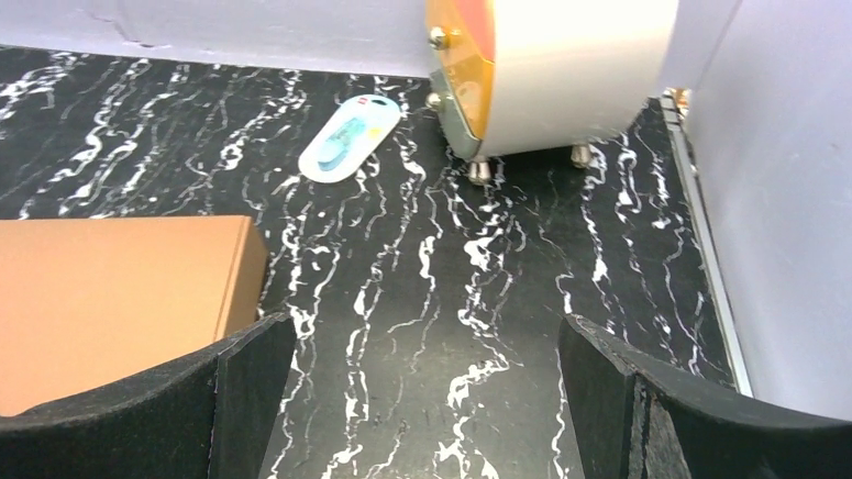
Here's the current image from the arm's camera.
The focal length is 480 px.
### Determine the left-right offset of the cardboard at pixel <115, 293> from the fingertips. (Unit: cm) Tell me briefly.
Approximately 25.8 centimeters to the left.

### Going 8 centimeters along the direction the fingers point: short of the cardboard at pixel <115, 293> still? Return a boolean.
True

